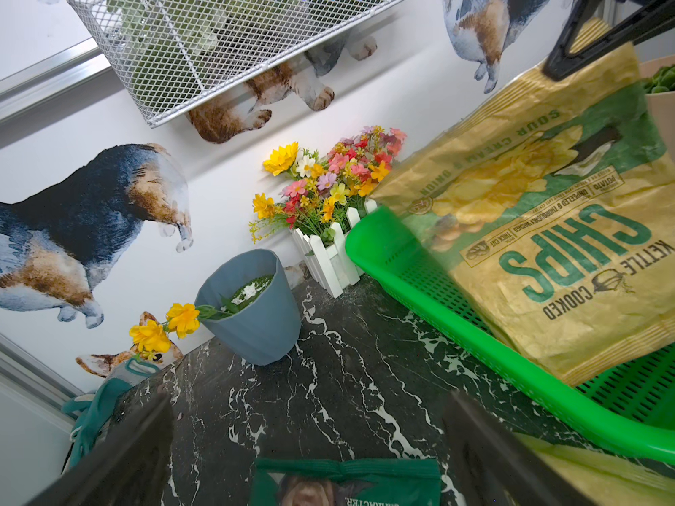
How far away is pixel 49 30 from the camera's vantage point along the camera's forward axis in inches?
11.73

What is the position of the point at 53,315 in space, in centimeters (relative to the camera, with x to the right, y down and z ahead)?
(-45.4, 9.3, 41.4)

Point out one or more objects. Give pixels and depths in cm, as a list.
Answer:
- dark green bag (346, 481): 27.3 cm
- teal glove (92, 407): 43.8 cm

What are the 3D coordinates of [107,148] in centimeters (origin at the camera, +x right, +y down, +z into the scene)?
(-32.0, -13.6, 36.3)

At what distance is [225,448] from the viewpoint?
354mm

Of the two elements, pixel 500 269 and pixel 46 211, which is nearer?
pixel 500 269

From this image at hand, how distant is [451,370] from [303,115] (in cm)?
40.3

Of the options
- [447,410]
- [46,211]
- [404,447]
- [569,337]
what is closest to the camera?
[447,410]

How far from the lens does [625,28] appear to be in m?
0.199

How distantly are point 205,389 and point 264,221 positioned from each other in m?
0.268

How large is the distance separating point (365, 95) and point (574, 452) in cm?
49.1

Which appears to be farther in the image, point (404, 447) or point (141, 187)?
point (141, 187)

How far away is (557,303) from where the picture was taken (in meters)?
0.256

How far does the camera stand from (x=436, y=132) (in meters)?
0.577

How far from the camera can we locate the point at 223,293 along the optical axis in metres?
0.454

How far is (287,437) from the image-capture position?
0.342m

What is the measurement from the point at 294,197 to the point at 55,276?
384mm

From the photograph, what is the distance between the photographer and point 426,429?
30.6 cm
